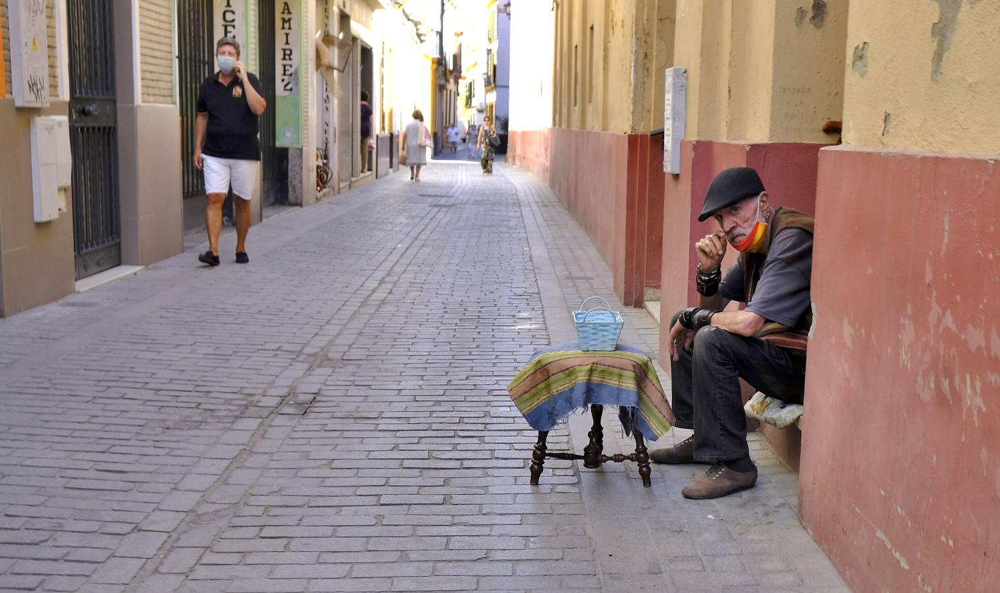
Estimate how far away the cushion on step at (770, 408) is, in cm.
481.6
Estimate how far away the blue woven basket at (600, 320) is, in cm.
476.2
